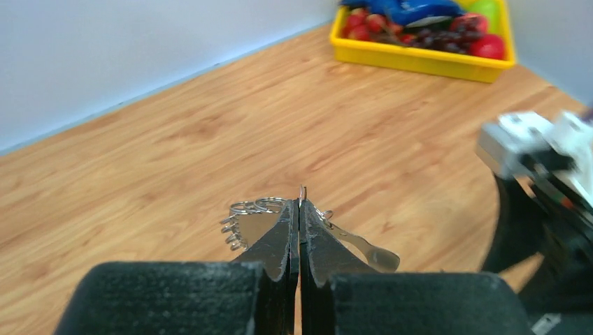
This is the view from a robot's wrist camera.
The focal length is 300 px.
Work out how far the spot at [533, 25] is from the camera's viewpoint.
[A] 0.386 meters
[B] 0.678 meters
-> [B] 0.678 meters
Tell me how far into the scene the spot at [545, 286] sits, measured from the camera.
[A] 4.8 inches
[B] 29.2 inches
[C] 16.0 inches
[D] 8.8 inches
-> [D] 8.8 inches
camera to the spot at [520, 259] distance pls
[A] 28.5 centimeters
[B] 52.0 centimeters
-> [A] 28.5 centimeters
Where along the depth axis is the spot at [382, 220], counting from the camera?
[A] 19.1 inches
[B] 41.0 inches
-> [A] 19.1 inches
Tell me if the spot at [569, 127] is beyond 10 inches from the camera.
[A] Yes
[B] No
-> [B] No
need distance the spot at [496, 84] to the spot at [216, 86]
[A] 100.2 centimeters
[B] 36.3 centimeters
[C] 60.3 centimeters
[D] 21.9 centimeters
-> [C] 60.3 centimeters
